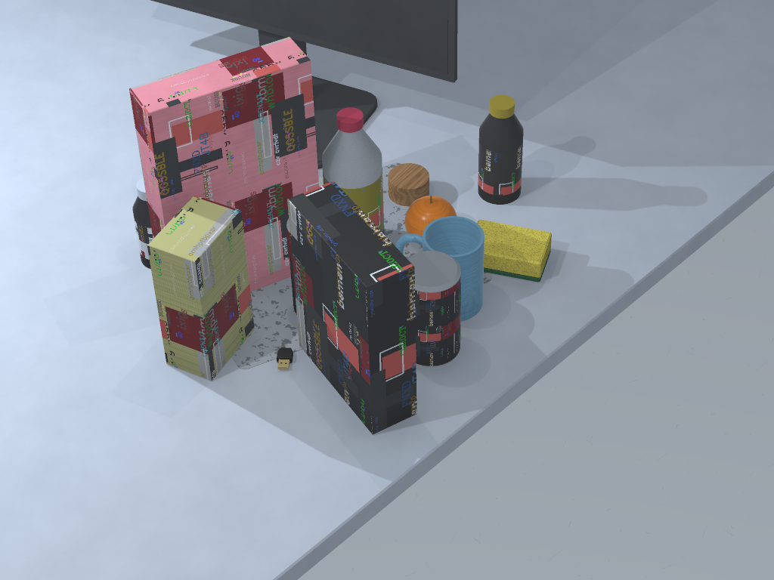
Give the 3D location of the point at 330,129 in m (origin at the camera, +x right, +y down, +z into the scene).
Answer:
(-0.073, -0.209, 2.141)

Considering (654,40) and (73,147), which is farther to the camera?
(654,40)

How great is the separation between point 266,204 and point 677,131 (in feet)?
1.947

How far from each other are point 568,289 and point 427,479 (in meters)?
0.693

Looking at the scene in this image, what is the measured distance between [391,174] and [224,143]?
0.323m

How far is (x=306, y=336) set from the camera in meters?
1.832

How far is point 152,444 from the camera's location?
1.763 m

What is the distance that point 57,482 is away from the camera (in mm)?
1727

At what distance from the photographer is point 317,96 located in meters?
2.194

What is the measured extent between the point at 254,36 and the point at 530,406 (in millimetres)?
758

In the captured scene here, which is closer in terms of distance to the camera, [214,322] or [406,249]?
[214,322]

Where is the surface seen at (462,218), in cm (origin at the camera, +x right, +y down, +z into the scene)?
(8.5, -8.1, 186.6)

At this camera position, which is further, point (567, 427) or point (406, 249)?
point (567, 427)

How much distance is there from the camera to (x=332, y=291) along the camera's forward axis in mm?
1703

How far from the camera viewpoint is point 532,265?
6.290 feet

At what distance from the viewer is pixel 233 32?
2324 mm

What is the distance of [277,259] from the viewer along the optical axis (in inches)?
75.63
